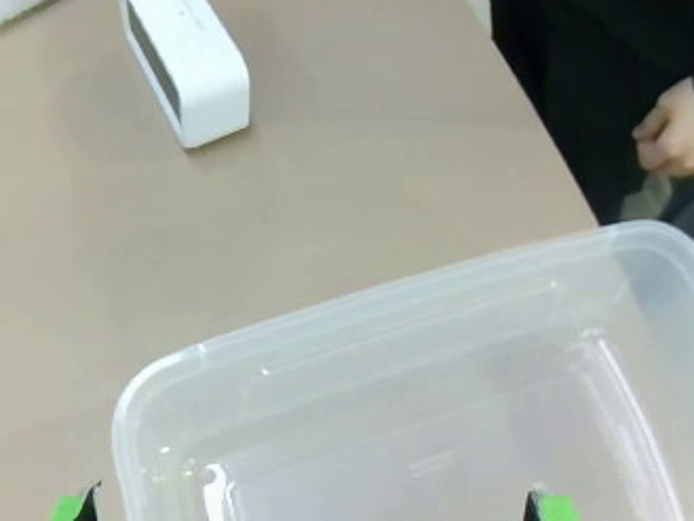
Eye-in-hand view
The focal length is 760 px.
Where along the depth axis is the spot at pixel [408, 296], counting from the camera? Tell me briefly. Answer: It's about 374 millimetres away.
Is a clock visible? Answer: yes
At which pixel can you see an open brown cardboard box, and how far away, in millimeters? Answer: I can't spot any open brown cardboard box.
